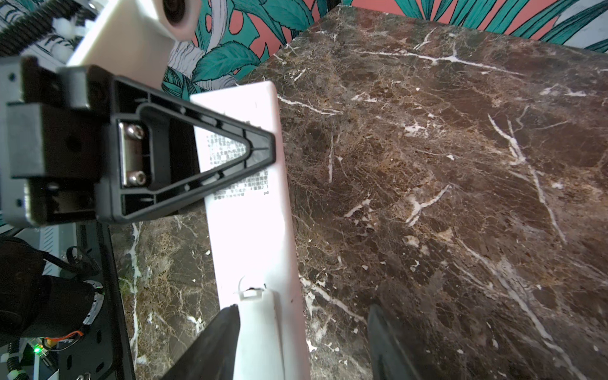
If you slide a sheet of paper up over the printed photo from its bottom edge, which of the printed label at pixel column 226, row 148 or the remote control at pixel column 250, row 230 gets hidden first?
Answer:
The remote control.
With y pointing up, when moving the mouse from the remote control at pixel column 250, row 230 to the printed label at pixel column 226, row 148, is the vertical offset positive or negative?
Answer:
Positive.
